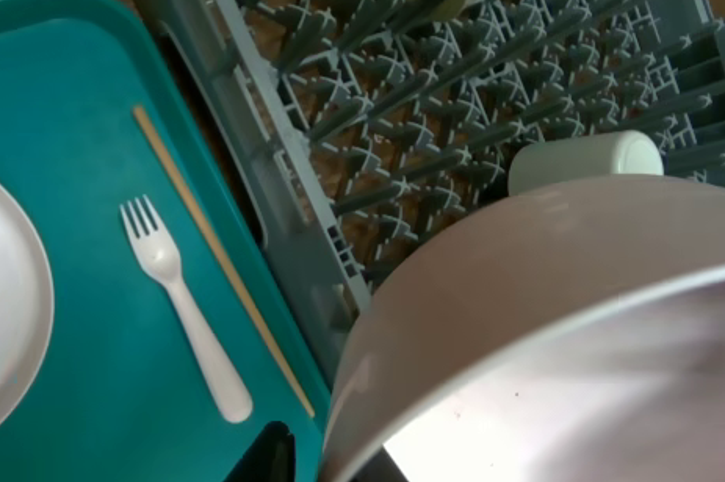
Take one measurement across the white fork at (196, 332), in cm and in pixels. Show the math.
True span ≈ 16.0 cm
Edges: (130, 200), (240, 420)
Span in the image = √((240 - 130)² + (420 - 200)²) = 246 px
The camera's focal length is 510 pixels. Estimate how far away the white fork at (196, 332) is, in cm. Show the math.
Depth = focal length × true span / span in the image = 510 × 16.0 / 246 = 33.2 cm
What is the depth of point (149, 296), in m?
0.324
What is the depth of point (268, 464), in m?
0.075
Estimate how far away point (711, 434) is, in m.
0.125
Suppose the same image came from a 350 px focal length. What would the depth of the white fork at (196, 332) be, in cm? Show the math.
Depth = focal length × true span / span in the image = 350 × 16.0 / 246 = 22.8 cm
